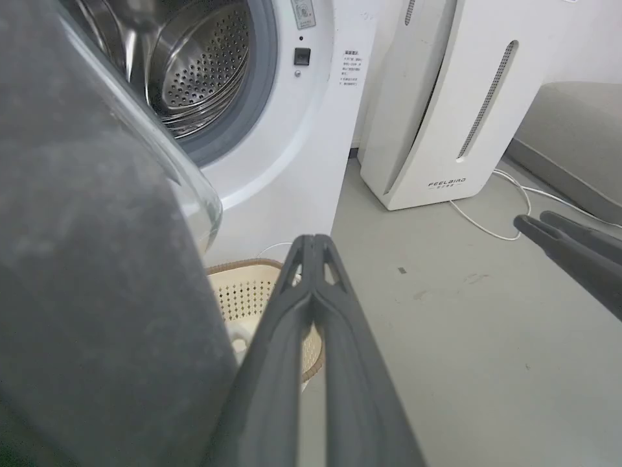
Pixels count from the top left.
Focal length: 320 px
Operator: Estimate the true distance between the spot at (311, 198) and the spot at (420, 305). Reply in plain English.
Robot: I'd say 38.4 cm.
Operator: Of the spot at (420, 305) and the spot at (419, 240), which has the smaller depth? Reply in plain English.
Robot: The spot at (420, 305) is closer to the camera.
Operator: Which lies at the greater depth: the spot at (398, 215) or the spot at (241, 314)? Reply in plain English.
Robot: Farther: the spot at (398, 215)
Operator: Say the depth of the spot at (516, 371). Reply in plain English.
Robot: Maybe 63.5 cm.
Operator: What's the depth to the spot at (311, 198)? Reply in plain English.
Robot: 55.9 cm or so.
